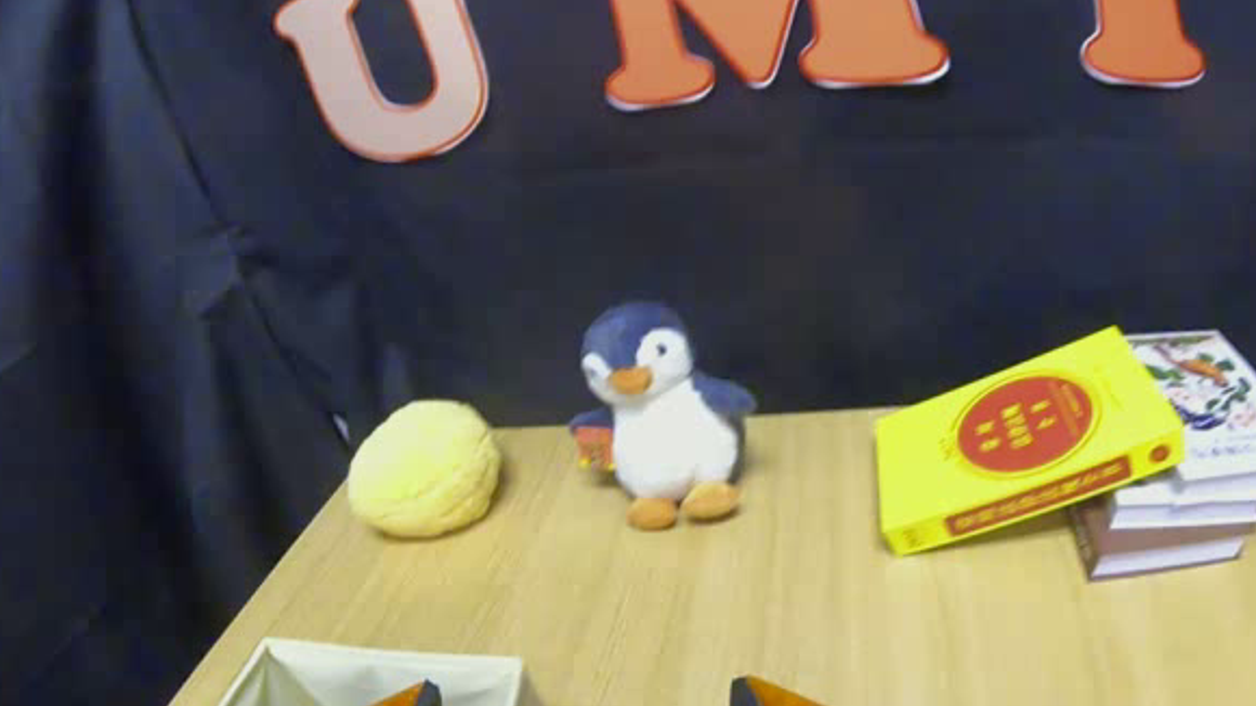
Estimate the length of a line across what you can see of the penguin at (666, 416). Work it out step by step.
Real span: about 13.2 cm
Edges: (599, 409), (741, 425)
Span in pixels = sqrt((741 - 599)^2 + (425 - 409)^2) = 143 px
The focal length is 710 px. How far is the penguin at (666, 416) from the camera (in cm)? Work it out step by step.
Distance from the camera = focal length * real span / span in pixels = 710 * 13.2 / 143 = 65.5 cm
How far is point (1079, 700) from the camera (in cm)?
35.3
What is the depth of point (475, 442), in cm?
70.6
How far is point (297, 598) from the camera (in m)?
0.684
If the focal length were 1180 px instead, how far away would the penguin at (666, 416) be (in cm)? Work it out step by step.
Distance from the camera = focal length * real span / span in pixels = 1180 * 13.2 / 143 = 108.9 cm
